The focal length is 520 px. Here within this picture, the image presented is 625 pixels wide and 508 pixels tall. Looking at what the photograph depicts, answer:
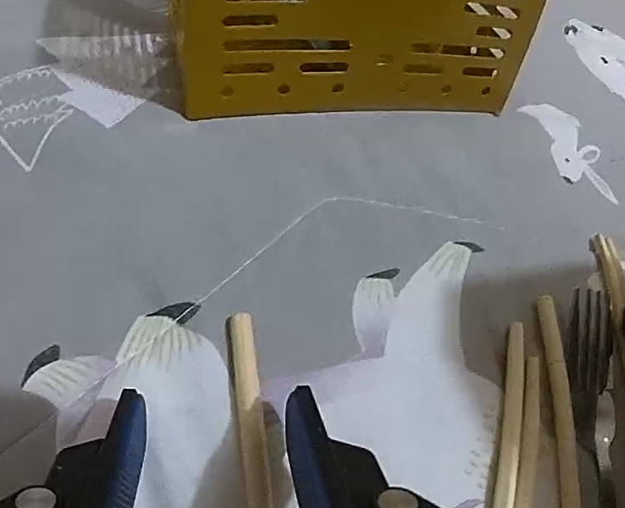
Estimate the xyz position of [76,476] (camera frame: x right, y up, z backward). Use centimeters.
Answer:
(-4.0, -3.9, -7.9)

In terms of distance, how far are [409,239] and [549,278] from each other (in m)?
0.06

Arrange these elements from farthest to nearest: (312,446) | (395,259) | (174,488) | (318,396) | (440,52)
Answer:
1. (440,52)
2. (395,259)
3. (318,396)
4. (174,488)
5. (312,446)

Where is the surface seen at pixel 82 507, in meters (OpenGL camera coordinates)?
(-0.036, -0.041, -0.071)

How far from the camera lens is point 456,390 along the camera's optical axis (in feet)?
0.48

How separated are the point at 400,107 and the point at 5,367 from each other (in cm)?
18.2

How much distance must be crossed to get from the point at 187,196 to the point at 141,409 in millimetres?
79

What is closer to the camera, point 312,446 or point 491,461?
point 312,446

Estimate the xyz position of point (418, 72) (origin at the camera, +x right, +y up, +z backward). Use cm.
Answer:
(4.6, 7.5, -20.7)

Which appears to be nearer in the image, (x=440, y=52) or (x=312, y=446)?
(x=312, y=446)

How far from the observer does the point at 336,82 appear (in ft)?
0.66

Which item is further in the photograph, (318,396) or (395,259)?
(395,259)

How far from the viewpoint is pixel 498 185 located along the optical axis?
0.20 metres

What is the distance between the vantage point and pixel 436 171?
0.655 ft

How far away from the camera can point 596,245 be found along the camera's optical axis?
0.638 feet

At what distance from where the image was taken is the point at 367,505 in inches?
3.11

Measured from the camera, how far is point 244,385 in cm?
13.7

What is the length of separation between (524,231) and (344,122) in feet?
0.27

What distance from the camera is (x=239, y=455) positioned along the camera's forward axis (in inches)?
4.94

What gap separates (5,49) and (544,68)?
0.943ft

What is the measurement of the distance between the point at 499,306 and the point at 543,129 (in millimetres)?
113

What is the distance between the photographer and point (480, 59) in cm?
20.8

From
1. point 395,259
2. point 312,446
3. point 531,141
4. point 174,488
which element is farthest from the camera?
point 531,141
